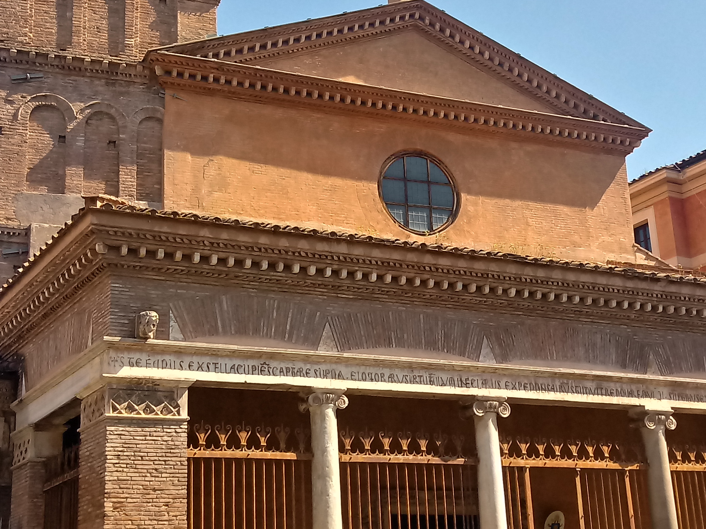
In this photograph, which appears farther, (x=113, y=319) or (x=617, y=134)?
(x=617, y=134)

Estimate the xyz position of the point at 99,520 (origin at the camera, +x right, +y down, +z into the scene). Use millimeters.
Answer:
(-2418, 2445, 12011)

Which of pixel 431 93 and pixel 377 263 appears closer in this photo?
pixel 377 263

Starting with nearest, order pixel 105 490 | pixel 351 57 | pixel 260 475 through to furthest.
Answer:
1. pixel 105 490
2. pixel 260 475
3. pixel 351 57

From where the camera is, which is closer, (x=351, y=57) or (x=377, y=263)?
(x=377, y=263)

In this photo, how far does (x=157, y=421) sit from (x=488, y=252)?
426cm

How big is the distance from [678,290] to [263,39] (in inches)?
255

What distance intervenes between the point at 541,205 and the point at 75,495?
7.73 meters

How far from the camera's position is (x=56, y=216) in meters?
18.9

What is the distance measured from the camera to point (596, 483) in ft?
51.7

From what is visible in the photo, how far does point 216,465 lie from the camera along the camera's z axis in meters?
13.3

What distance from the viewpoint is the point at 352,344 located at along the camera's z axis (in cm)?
1356

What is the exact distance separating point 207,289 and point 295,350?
3.79 ft

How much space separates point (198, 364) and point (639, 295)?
229 inches

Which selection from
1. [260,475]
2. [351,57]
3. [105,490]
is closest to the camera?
[105,490]

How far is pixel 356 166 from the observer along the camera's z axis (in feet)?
54.5

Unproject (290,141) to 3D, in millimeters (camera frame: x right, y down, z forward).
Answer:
(-832, -1655, 16412)

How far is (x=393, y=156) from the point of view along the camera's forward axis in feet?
55.6

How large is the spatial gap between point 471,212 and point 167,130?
14.4 feet

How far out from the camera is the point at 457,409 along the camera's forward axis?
15.2 m

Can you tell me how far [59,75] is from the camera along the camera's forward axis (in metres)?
19.8

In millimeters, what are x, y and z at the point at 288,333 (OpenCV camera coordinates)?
(-682, 733, 13231)

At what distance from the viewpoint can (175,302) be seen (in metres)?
12.8
